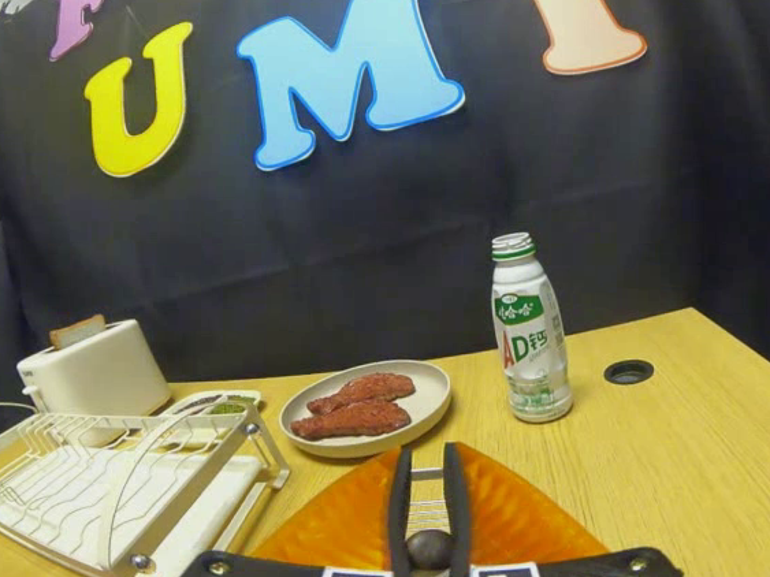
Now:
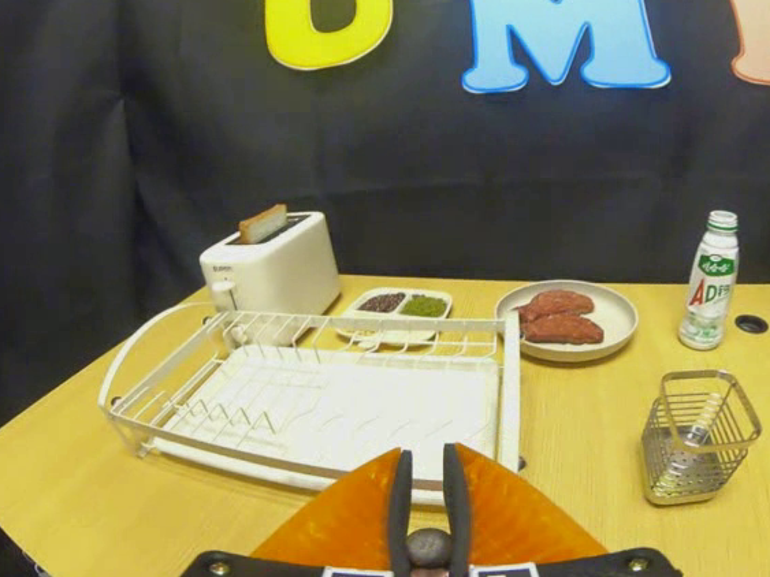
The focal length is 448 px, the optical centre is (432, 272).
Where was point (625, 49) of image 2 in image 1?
[409, 79]
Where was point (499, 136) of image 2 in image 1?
[302, 211]
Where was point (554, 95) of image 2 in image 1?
[345, 151]
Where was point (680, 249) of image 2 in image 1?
hidden
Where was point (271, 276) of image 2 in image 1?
[68, 379]
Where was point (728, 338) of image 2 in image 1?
[584, 398]
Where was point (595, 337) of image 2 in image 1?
[395, 424]
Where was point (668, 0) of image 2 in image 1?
[454, 11]
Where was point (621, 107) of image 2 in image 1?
[420, 146]
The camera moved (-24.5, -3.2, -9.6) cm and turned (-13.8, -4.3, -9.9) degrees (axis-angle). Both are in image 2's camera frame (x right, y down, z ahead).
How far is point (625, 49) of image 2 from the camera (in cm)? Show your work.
In image 1: (409, 79)
Lens distortion: too large to triangulate
Depth by eye ≈ 61.3 cm
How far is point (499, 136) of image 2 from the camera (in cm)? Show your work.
In image 1: (302, 211)
Lens distortion: too large to triangulate
Depth by eye ≈ 73.2 cm
